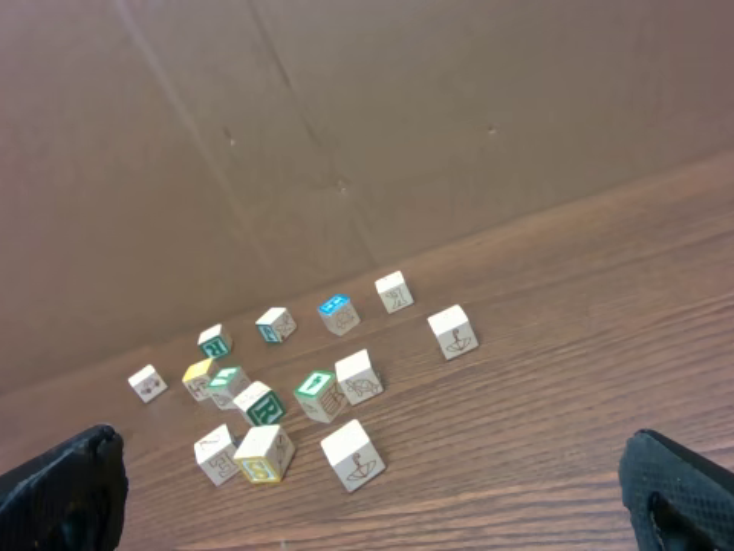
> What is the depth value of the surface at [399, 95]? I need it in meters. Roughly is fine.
Approximately 0.55 meters.
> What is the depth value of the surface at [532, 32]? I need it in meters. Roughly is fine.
Approximately 0.50 meters.
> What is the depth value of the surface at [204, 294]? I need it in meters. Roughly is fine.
Approximately 0.73 meters.
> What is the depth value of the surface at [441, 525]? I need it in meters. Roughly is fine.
Approximately 0.29 meters.
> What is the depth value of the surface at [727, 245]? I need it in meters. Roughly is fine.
Approximately 0.38 meters.
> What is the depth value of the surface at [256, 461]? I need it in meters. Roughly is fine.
Approximately 0.38 meters.
